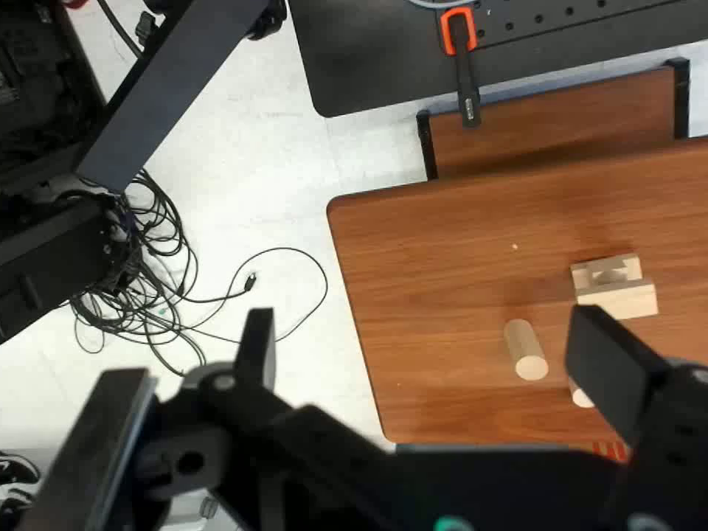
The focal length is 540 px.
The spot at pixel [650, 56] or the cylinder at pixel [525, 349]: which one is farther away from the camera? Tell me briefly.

The spot at pixel [650, 56] is further away.

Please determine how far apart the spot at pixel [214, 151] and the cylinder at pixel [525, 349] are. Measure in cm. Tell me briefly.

Around 115.4 centimeters.

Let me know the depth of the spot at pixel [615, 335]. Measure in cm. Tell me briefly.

The camera is 14.1 centimeters from the spot at pixel [615, 335].

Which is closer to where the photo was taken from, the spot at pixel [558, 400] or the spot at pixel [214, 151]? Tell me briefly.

The spot at pixel [558, 400], by the look of it.

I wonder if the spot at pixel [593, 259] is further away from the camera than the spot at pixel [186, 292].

No

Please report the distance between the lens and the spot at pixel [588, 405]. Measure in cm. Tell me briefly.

About 64.5 centimeters.

